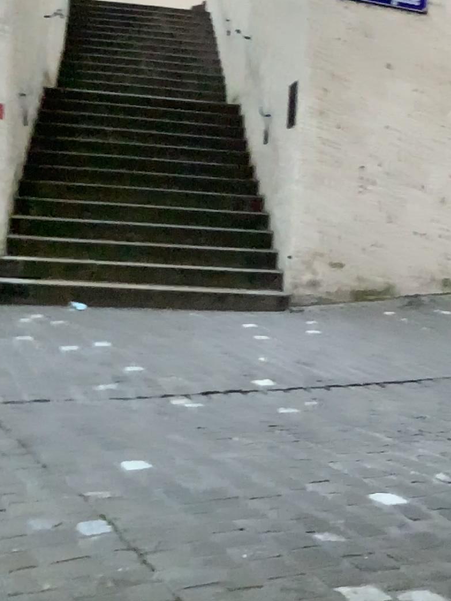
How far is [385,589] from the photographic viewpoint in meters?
1.92

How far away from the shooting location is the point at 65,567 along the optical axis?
6.47 ft

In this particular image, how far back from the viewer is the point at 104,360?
16.1ft

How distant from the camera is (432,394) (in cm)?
411

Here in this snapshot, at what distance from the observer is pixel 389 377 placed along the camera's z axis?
14.8ft

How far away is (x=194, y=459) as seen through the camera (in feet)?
9.59

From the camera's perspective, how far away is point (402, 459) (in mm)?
2986

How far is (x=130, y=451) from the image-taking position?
9.90 ft

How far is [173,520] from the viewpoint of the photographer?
231 cm
